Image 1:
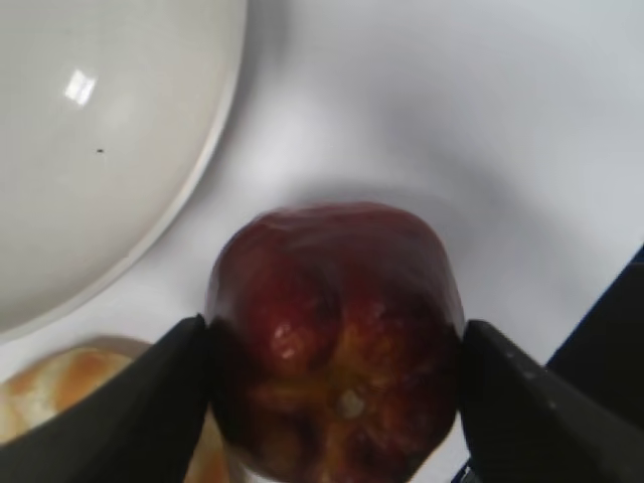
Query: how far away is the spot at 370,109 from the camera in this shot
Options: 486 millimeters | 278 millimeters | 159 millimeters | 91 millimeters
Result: 159 millimeters
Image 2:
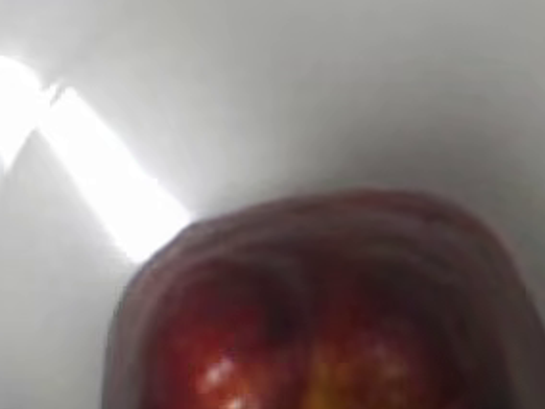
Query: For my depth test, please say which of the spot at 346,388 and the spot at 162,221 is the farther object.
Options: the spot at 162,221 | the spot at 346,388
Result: the spot at 162,221
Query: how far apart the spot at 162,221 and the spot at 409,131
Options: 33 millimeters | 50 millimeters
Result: 50 millimeters
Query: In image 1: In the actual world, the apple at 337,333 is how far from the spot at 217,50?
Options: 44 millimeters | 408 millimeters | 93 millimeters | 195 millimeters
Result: 93 millimeters
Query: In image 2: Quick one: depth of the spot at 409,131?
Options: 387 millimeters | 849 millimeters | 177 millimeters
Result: 177 millimeters
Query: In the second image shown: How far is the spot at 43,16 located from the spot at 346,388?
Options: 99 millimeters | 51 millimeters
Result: 99 millimeters
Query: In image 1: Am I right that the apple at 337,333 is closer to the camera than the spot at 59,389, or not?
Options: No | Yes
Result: Yes
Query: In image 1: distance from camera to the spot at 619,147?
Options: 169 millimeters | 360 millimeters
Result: 169 millimeters
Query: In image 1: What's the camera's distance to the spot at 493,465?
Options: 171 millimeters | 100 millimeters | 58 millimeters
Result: 100 millimeters
